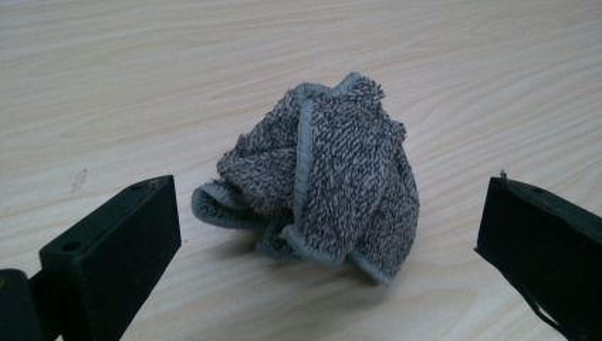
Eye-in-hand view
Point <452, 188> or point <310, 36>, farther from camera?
point <310, 36>
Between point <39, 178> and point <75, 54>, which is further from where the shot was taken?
point <75, 54>
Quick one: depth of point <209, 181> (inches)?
7.6
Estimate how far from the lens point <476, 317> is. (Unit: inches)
6.4
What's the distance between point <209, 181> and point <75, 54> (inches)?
6.4
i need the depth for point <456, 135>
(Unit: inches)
9.0
